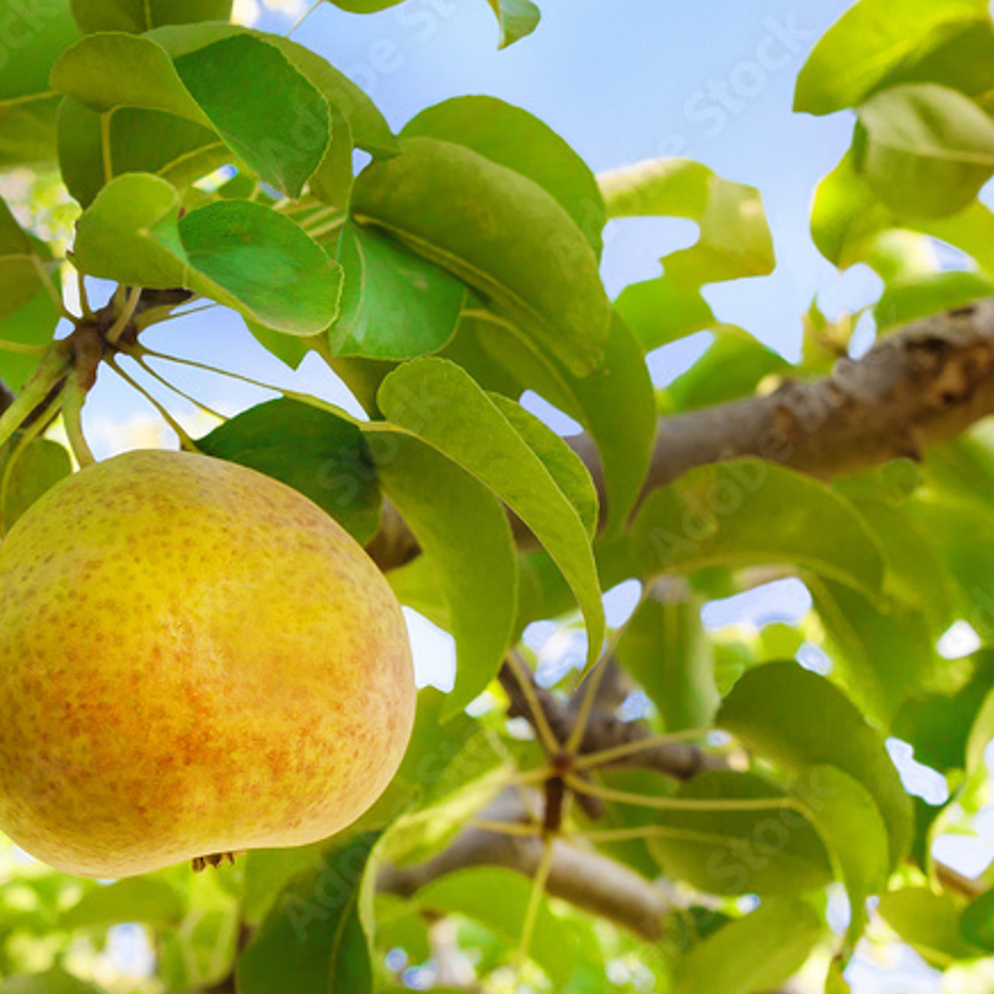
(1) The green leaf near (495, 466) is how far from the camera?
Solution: About 0.277 m.
